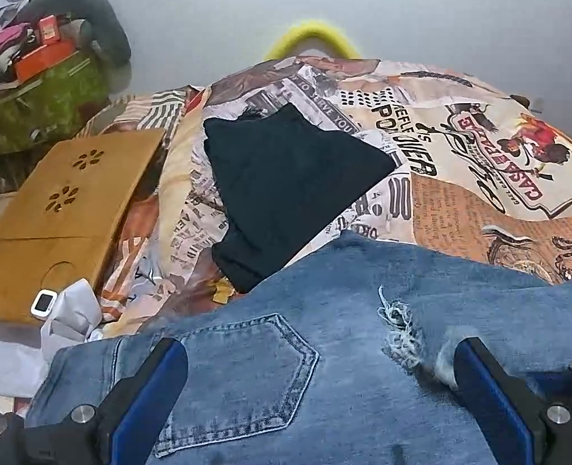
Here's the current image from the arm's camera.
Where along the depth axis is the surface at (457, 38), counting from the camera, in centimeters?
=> 132 centimeters
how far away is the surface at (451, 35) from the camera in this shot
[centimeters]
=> 131 centimeters
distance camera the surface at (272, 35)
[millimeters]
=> 1384 millimeters
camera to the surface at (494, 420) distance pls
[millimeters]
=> 70 millimeters
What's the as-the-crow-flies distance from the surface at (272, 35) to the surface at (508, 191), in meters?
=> 1.28 meters
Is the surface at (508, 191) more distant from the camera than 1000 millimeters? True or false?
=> false
